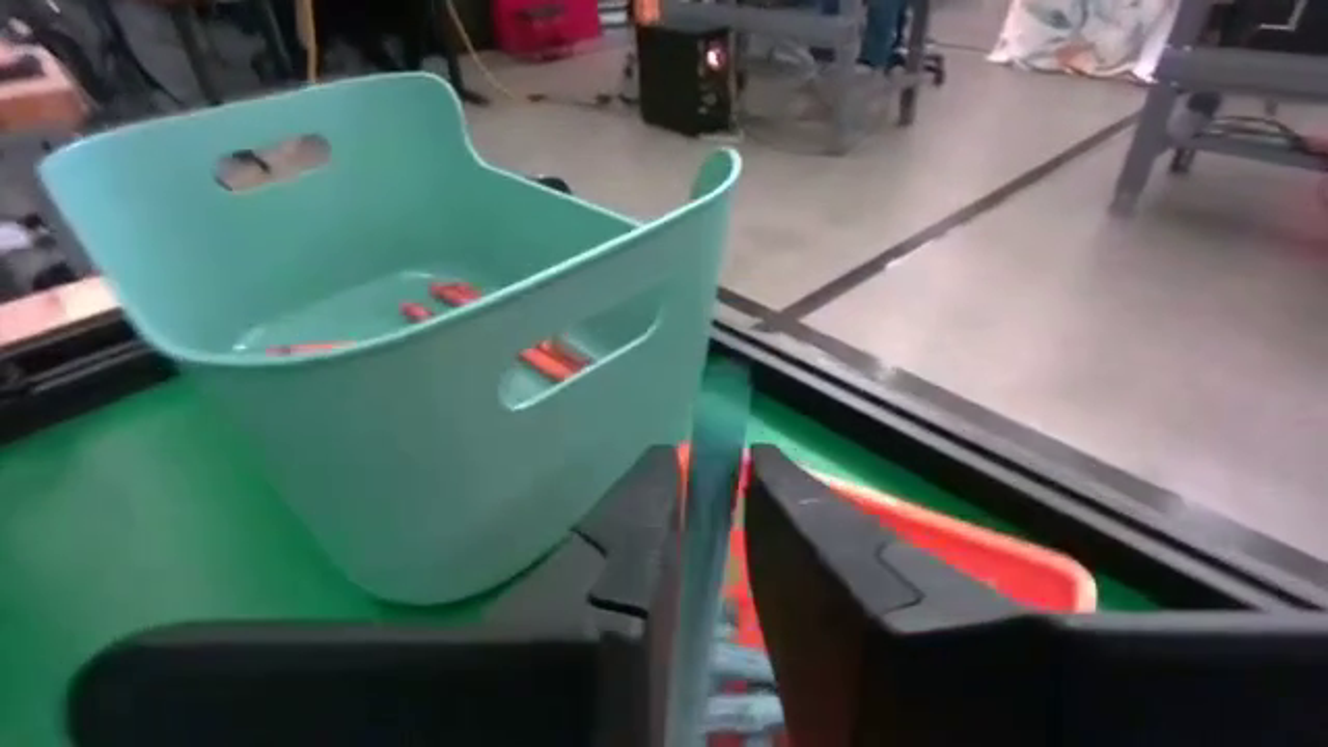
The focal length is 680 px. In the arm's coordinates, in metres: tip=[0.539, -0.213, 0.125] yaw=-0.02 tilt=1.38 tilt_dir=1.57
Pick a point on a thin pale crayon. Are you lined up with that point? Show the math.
Thin pale crayon: pixel (712, 499)
Where the gripper would land if it went straight down: (726, 483)
Gap right in the picture ~ -0.003 m
Gap up in the picture ~ -0.006 m
Picture right, in the arm's axes = (cos(yaw), sin(yaw)) = (cos(-0.02), sin(-0.02)) = (1.000, -0.020)
Picture up, in the arm's axes = (-sin(yaw), cos(yaw)) = (0.020, 1.000)
Move = gap right * picture right + gap up * picture up = -0.003 * (1.000, -0.020) + (-0.006) * (0.020, 1.000) = (-0.003, -0.006) m
Goal = tip + move = (0.539, -0.213) + (-0.003, -0.006) = (0.536, -0.219) m
Length of the move = sqrt((-0.003)**2 + (-0.006)**2) = 0.007 m
Lined up (within 0.02 m)? 0.007 < 0.02, so yes
